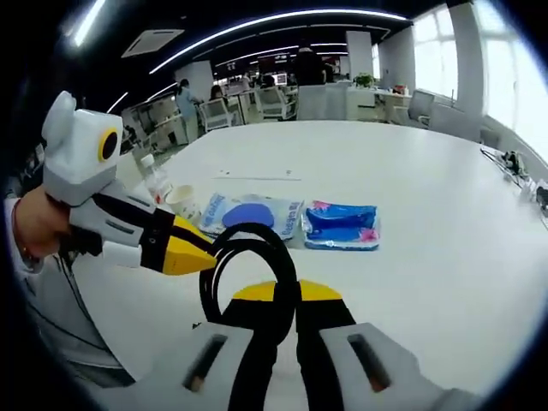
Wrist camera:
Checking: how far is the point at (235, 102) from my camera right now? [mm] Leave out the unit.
3187
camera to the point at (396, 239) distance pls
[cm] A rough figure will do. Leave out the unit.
27
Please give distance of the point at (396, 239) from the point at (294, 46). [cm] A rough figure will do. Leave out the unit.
560
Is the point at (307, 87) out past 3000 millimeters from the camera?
Nope
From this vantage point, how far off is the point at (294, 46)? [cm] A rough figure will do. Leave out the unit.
374
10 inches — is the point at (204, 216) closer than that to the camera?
Nope
